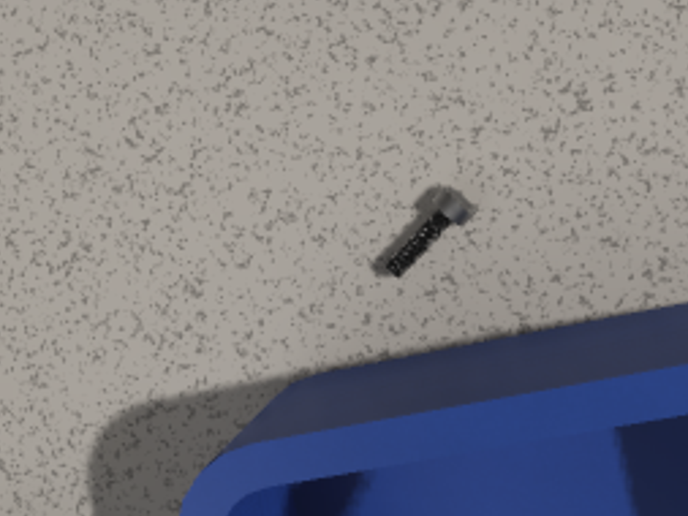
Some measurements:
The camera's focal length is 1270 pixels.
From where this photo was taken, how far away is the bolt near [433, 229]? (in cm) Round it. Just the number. 23
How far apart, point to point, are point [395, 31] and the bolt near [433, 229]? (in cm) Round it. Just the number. 4
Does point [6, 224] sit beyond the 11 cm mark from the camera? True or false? True
